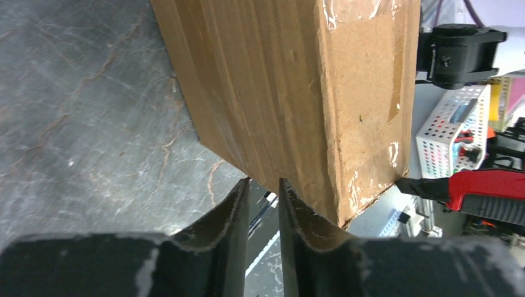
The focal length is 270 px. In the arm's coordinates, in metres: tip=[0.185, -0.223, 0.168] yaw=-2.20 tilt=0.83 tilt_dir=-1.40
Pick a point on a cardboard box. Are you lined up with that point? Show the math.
Cardboard box: at (296, 68)
Spot straight below the gripper: (167, 127)
Error right in the image ≈ 0.010 m
Error up in the image ≈ 0.061 m
Image right, in the arm's axes = (cos(yaw), sin(yaw)) = (cos(-2.20), sin(-2.20)) = (-0.589, -0.808)
Image up, in the arm's axes = (-sin(yaw), cos(yaw)) = (0.808, -0.589)
Move = error right × image right + error up × image up = 0.010 × (-0.589, -0.808) + 0.061 × (0.808, -0.589) = (0.043, -0.044) m
New position = tip + move = (0.185, -0.223) + (0.043, -0.044) = (0.228, -0.267) m
Distance to move = √(0.043² + (-0.044)²) = 0.062 m
Lined up (within 0.02 m)? 0.062 ≥ 0.02, so no
